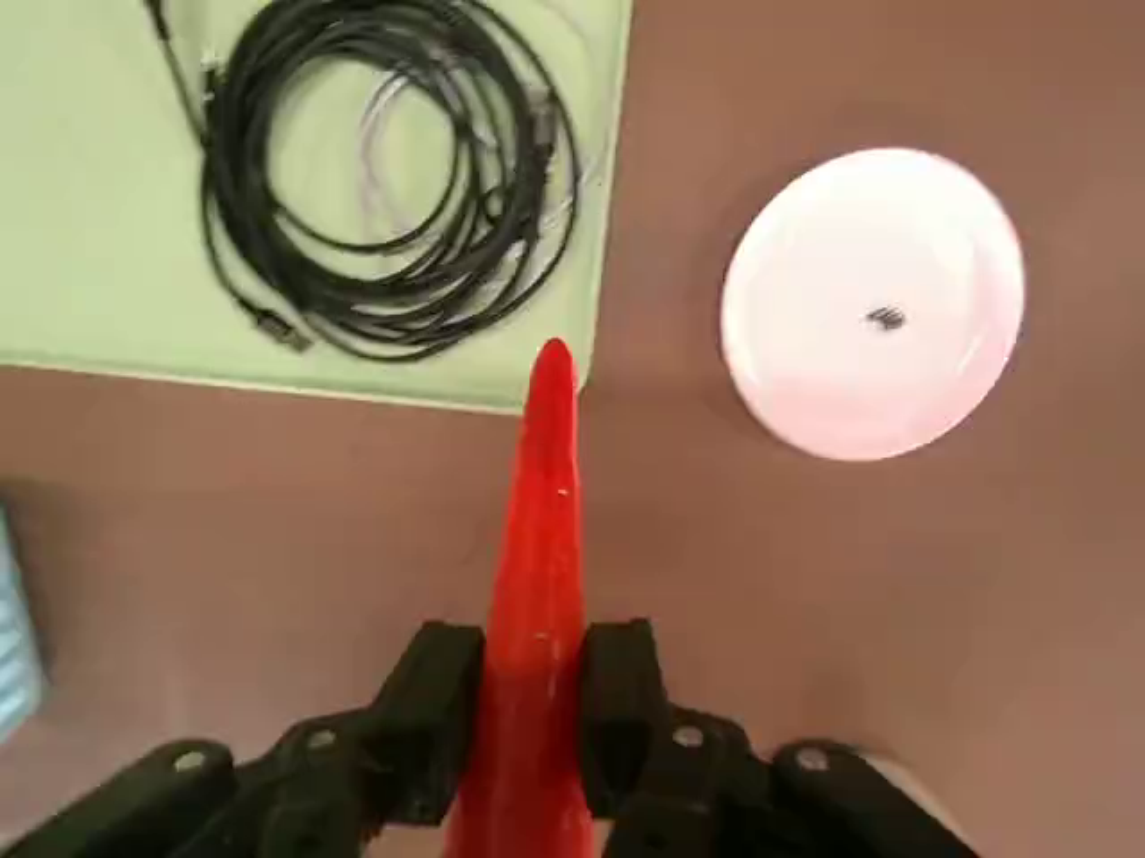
[INFO] width of the round pale pink plate in scene: 18 cm
[INFO] the round pale pink plate distance to camera: 42 cm
